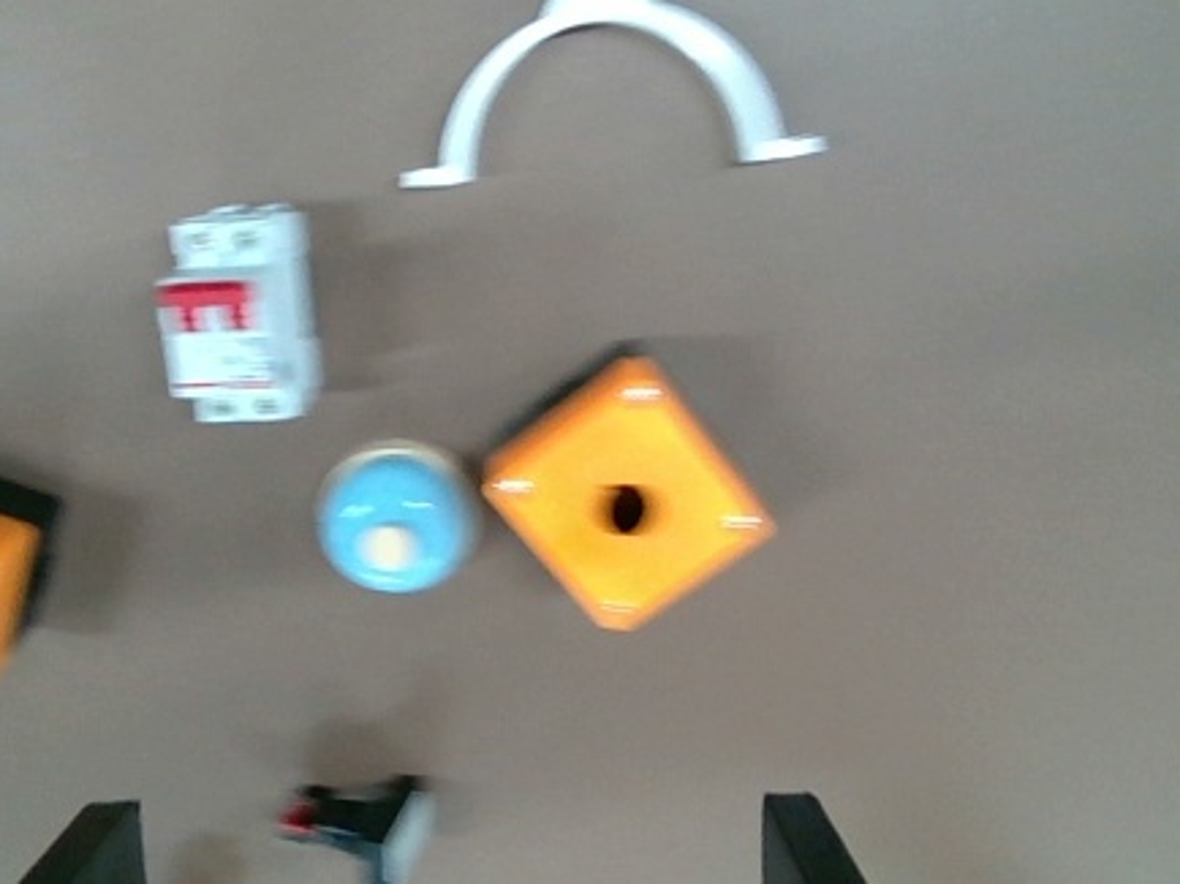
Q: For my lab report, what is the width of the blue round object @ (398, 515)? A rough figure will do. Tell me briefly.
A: A gripper closing on the blue round object @ (398, 515) needs an opening of about 7 cm.
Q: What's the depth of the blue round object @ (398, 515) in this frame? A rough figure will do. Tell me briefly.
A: Seen from the camera, the blue round object @ (398, 515) lies at a depth of 43 cm.
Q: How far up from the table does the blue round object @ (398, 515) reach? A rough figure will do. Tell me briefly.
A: As it sits, the blue round object @ (398, 515) is 4 cm tall.
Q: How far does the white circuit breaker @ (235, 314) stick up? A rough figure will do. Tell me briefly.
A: As it sits, the white circuit breaker @ (235, 314) is 7 cm tall.
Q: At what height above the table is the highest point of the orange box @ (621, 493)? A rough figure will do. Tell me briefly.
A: The top of the orange box @ (621, 493) is 7 cm above the table.
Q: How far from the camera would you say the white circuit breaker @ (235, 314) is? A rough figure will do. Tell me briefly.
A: The white circuit breaker @ (235, 314) is at a depth of 37 cm.
